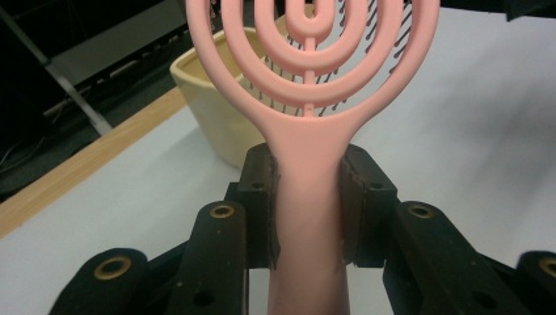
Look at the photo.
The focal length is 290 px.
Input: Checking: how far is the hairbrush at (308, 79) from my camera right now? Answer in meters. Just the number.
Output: 0.079
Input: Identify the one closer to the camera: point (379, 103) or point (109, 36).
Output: point (379, 103)
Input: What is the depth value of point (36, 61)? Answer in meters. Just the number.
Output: 1.260
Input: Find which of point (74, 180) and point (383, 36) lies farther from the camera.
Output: point (74, 180)
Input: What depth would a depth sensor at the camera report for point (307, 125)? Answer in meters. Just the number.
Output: 0.080
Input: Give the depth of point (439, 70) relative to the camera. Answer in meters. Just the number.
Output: 0.340
